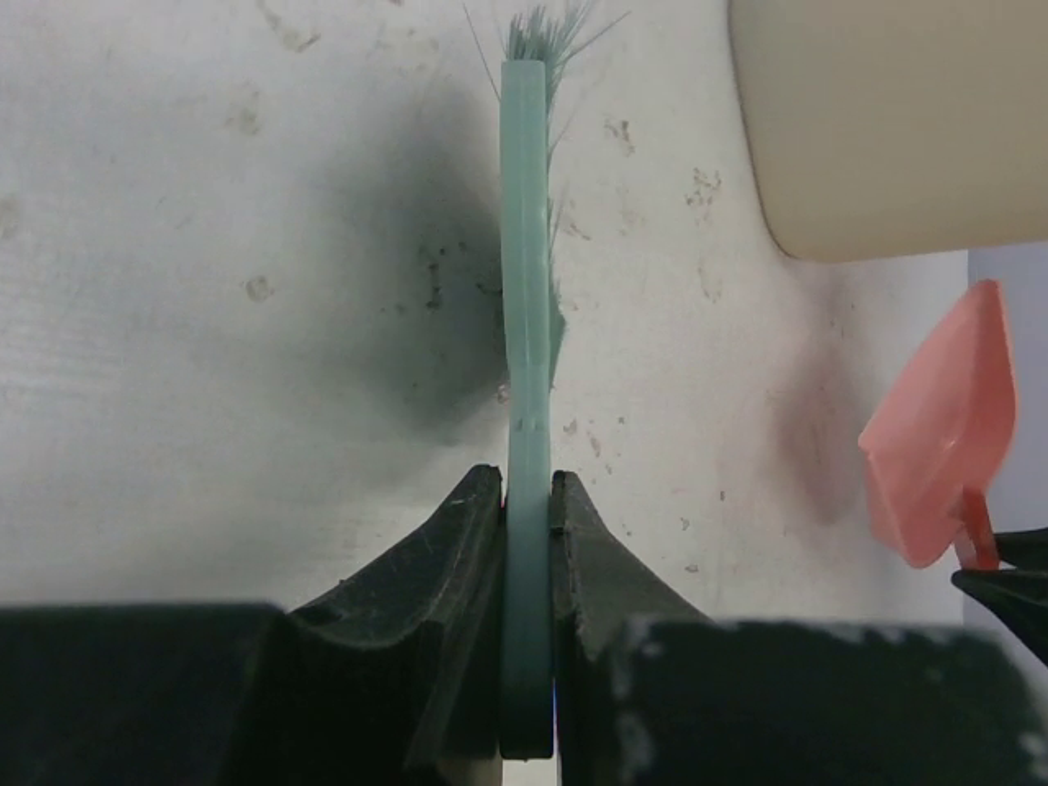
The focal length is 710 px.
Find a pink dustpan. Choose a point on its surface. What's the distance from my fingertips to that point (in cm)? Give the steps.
Where the fingertips would meet: at (528, 482), depth ≈ 14.9 cm
Pink dustpan: at (940, 429), depth ≈ 41.2 cm
Forward = object depth - fingertip depth = 41.2 - 14.9 = 26.3 cm
Right of the fingertips ≈ 23.2 cm
Down from the fingertips ≈ -0.1 cm
Straight-line distance = sqrt(forward^2 + right^2 + down^2) = sqrt(26.3^2 + 23.2^2 + (-0.1)^2) = 35.1 cm
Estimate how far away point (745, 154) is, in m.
0.399
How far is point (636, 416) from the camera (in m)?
0.322
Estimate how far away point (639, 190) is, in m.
0.327
